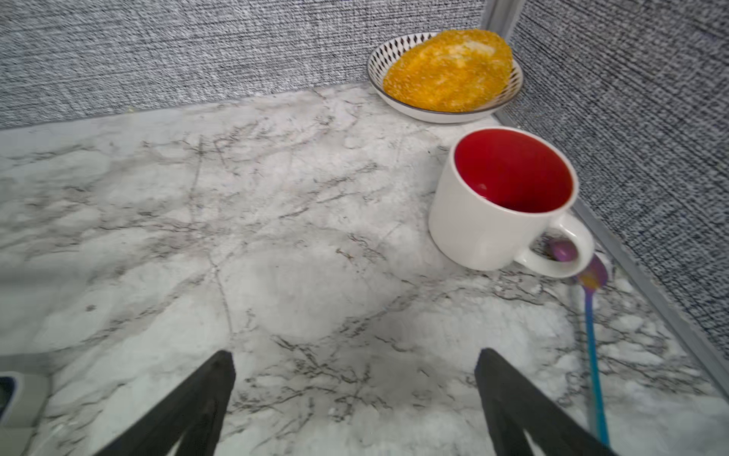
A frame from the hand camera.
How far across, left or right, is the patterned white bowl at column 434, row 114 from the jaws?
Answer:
right 9.4 centimeters
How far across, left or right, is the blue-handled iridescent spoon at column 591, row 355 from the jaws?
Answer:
right 16.8 centimeters
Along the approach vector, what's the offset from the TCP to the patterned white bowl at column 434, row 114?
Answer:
about 27.1 centimeters
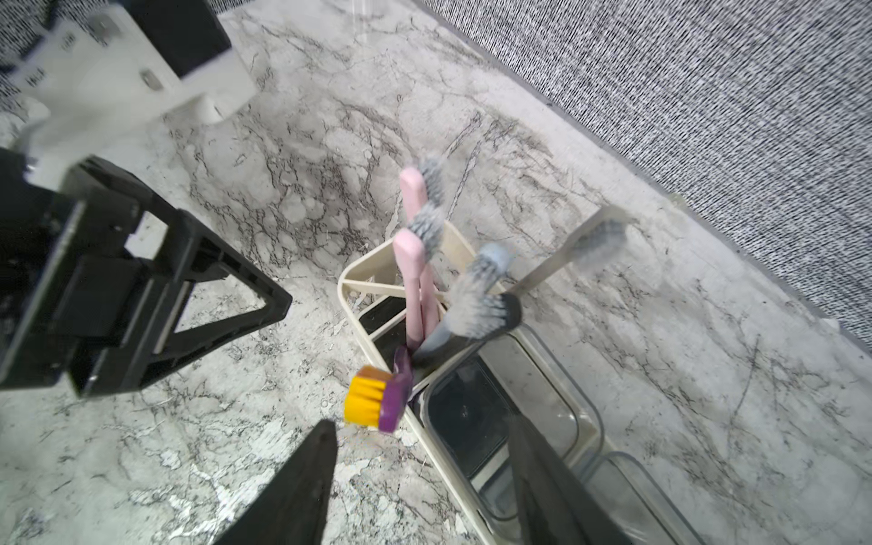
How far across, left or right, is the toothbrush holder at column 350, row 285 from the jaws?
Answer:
left 4.4 centimeters
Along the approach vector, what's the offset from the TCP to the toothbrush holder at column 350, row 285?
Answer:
about 8.7 centimeters
